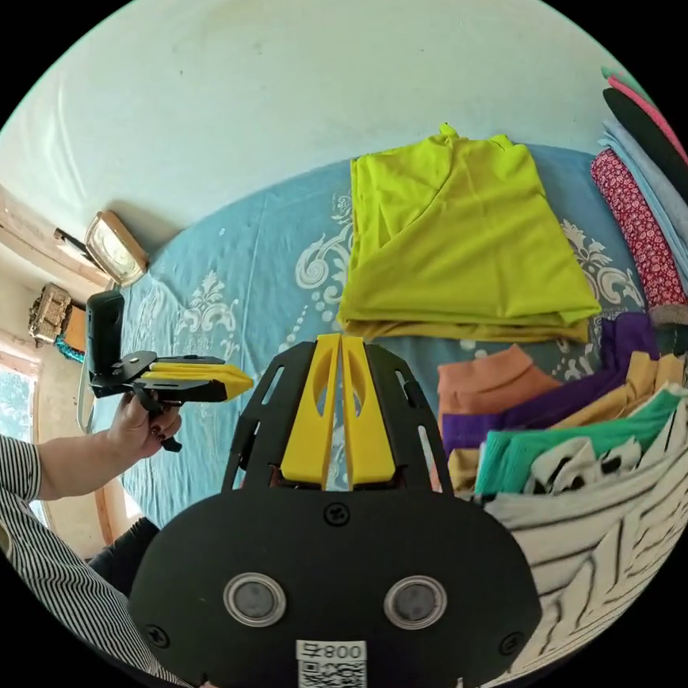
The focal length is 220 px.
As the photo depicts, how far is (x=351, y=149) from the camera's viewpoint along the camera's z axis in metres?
0.483

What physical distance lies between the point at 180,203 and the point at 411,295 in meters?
0.955

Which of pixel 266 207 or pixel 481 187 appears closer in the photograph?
pixel 481 187

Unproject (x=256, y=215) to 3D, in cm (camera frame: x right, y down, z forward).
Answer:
(-25.8, -38.2, 56.4)

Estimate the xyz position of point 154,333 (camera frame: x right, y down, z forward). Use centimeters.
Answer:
(-68.5, -3.8, 62.9)

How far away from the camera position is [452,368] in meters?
0.240

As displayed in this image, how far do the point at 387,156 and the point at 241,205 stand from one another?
0.489 metres

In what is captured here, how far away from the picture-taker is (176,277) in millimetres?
661

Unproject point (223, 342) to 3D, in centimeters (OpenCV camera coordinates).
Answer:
(-28.2, -0.3, 47.6)

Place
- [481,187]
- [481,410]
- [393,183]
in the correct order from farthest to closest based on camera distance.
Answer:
[393,183] → [481,187] → [481,410]

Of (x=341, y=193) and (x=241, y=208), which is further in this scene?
(x=241, y=208)

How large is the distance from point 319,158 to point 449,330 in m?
0.608

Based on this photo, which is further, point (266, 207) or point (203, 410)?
point (266, 207)

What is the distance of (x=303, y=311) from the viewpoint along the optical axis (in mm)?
416

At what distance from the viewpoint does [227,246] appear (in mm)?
572

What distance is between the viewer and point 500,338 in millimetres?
277

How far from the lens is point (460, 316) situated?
0.945 ft

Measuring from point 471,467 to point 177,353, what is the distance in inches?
28.31

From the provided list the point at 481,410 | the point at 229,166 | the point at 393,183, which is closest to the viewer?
the point at 481,410

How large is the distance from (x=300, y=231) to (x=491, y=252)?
0.403m

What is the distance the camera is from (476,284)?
0.283m

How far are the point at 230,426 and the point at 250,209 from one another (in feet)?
2.032

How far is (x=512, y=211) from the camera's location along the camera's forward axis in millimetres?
285
